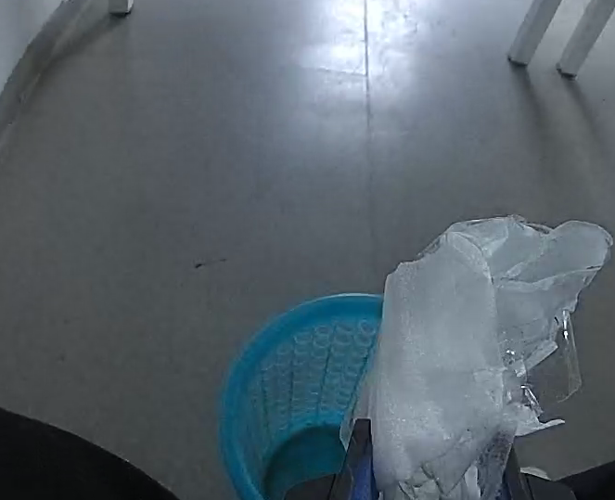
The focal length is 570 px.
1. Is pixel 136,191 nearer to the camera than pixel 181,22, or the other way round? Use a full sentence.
Between pixel 136,191 and pixel 181,22, the nearer to the camera turns out to be pixel 136,191.
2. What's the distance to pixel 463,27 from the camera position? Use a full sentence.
From the lens, pixel 463,27 is about 1.45 m away.
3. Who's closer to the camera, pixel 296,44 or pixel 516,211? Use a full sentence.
Between pixel 296,44 and pixel 516,211, the one more in the foreground is pixel 516,211.
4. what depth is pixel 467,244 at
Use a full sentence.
The picture puts pixel 467,244 at a depth of 0.11 m.
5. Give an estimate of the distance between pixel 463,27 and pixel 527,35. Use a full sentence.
Pixel 527,35 lies at a distance from pixel 463,27 of about 0.21 m.
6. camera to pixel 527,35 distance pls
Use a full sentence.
The picture puts pixel 527,35 at a depth of 1.30 m.
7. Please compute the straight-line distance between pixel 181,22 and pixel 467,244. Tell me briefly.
Straight-line distance, pixel 181,22 to pixel 467,244: 1.33 m.
